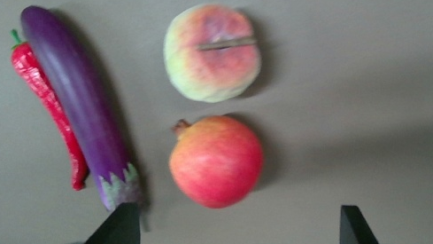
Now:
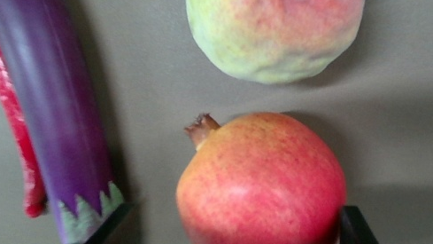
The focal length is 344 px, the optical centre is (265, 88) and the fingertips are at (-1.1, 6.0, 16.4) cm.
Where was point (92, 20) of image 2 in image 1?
[106, 64]
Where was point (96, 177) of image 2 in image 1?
[120, 160]
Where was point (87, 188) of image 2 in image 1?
[115, 167]
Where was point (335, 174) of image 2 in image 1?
[252, 146]
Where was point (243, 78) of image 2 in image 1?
[200, 100]
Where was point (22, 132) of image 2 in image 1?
[69, 137]
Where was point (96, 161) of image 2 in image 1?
[118, 150]
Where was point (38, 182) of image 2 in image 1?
[81, 167]
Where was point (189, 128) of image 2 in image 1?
[173, 128]
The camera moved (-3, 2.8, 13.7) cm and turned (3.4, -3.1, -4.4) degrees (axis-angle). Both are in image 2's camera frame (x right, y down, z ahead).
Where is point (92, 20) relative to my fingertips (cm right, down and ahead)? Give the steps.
In image 1: (106, 64)
Lens distortion: small
Corrected for the turn = (106, 64) rotated by (-3.4, 3.1, 4.4) degrees = (130, 74)
Parallax in y = 74 − 20 = 54 px
Pixels from centre = 74 − 88 = -14 px
Depth = (focal length × move down − pixels from centre × move ahead) / parallax = (344 × 2.8 − (-14) × 13.7) / 54 = (963.2 − (-191.8)) / 54 = 1155 / 54 = 21.4 cm
Right of the camera = (x − centre x) × depth / focal length = (92 − 265) × 21.4 / 344 = -10.8 cm
Down from the camera = (y − centre y) × depth / focal length = (20 − 88) × 21.4 / 344 = -4.2 cm
Offset = (right, down, depth) − fingertips = (-10.8, -4.2, 21.4) − (-1.1, 6.0, 16.4) = (-9.7, -10.2, 5.0) cm
Between the fingers? no
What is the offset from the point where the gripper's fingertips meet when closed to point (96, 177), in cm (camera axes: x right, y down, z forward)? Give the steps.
In image 1: (120, 160)
Lens distortion: small
Corrected for the turn = (120, 160) rotated by (-3.4, 3.1, 4.4) degrees = (134, 169)
Parallax in x = 134 − 96 = 38 px
Pixels from centre = 134 − 265 = -131 px
Depth = (focal length × move right − pixels from centre × move ahead) / parallax = (344 × (-3) − (-131) × 13.7) / 38 = (-1032 − (-1794.7)) / 38 = 762.7 / 38 = 20.1 cm
Right of the camera = (x − centre x) × depth / focal length = (96 − 265) × 20.1 / 344 = -9.9 cm
Down from the camera = (y − centre y) × depth / focal length = (177 − 88) × 20.1 / 344 = 5.2 cm
Offset = (right, down, depth) − fingertips = (-9.9, 5.2, 20.1) − (-1.1, 6.0, 16.4) = (-8.8, -0.8, 3.7) cm
Between the fingers? no
